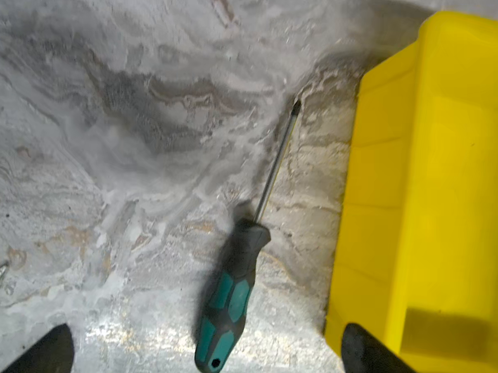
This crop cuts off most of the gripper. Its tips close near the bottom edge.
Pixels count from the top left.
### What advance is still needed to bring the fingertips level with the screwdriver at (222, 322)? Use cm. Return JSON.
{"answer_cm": 7.2}

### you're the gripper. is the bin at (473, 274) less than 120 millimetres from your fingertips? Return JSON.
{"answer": false}

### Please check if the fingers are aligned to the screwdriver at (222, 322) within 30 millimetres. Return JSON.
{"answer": false}

